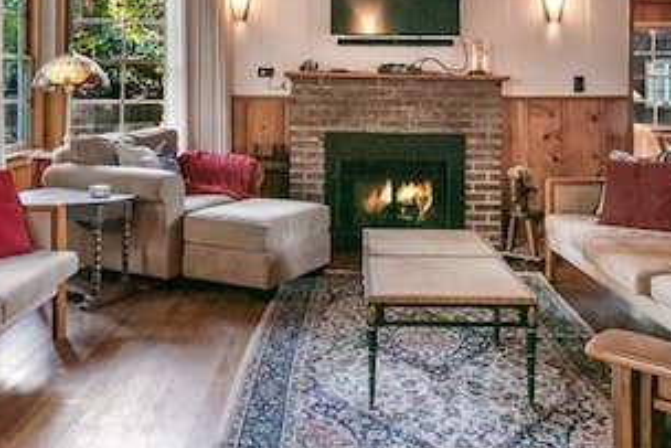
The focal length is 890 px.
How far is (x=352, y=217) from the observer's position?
6782 mm

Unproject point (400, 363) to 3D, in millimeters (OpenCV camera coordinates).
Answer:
(282, 603, 3842)

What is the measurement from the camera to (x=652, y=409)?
5.07 feet

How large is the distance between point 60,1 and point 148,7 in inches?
26.2

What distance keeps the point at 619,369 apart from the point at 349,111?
5.25 metres

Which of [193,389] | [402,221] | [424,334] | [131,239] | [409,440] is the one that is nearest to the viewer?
[409,440]

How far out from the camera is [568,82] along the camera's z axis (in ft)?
22.7

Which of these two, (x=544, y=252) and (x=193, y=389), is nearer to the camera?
(x=193, y=389)

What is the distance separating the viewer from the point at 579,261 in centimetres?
482

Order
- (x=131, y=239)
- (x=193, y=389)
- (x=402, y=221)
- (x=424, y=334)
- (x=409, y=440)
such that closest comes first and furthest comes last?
(x=409, y=440)
(x=193, y=389)
(x=424, y=334)
(x=131, y=239)
(x=402, y=221)

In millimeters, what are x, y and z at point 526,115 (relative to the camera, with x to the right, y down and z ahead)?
(1485, -840, 6931)

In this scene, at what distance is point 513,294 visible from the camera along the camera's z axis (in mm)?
3245

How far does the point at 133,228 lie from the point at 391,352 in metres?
2.05

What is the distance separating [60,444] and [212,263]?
2384 mm

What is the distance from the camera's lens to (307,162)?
6747mm

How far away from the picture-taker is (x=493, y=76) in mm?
6628

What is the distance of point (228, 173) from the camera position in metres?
6.08

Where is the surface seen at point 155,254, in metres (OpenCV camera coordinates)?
(-1.07, 0.19, 5.28)

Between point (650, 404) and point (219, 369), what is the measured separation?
246 cm

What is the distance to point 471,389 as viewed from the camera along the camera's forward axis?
3460 mm

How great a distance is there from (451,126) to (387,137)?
485 millimetres

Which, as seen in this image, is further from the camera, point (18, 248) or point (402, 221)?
point (402, 221)

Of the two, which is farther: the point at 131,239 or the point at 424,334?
the point at 131,239
